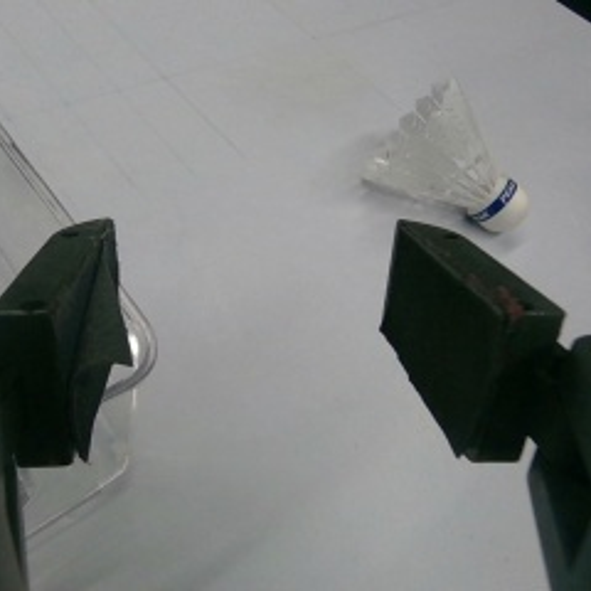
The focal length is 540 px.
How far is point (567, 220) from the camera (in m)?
0.299
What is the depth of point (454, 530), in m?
0.184
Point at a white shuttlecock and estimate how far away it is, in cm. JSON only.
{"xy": [434, 166], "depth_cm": 24.7}
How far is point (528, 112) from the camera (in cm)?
35.9
